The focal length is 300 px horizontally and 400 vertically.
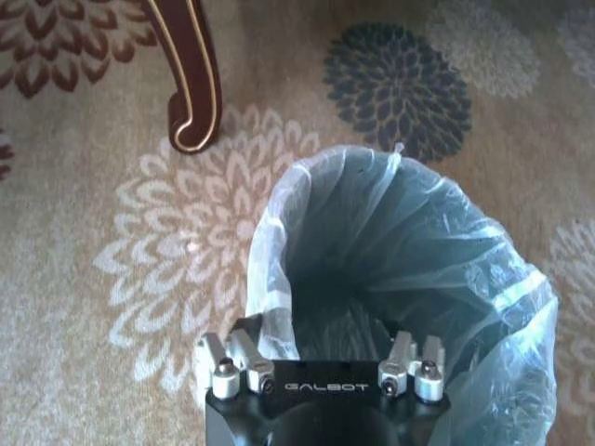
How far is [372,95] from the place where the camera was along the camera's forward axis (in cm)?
75.1

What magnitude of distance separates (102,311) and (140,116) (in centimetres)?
31.9

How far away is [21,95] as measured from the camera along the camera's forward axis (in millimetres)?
602

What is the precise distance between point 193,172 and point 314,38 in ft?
1.492

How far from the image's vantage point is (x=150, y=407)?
16.77 inches

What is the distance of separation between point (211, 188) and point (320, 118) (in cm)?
27.3

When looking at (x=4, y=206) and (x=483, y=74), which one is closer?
(x=4, y=206)

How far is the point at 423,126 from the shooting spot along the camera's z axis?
734 mm

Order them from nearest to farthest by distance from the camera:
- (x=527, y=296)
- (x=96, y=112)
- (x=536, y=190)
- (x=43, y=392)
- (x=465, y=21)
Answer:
1. (x=527, y=296)
2. (x=43, y=392)
3. (x=96, y=112)
4. (x=536, y=190)
5. (x=465, y=21)

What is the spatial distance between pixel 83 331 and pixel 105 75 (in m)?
0.442

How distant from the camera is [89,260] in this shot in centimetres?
48.8

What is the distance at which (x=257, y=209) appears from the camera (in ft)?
1.871

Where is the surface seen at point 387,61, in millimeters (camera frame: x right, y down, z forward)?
(234, -329, 815)

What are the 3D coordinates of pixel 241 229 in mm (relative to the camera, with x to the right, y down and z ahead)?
(-109, 7, 554)

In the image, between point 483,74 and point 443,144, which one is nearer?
point 443,144

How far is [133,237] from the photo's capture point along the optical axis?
51.5 centimetres

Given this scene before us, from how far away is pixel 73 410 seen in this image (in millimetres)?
408

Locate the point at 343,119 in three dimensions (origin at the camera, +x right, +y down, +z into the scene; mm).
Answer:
(99, -182, 699)

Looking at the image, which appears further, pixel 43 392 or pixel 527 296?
pixel 43 392

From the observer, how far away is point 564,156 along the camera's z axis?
0.763m

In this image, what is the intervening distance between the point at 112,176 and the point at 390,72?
0.675 m

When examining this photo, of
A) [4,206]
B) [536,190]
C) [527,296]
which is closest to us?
[527,296]

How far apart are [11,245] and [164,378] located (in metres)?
0.300
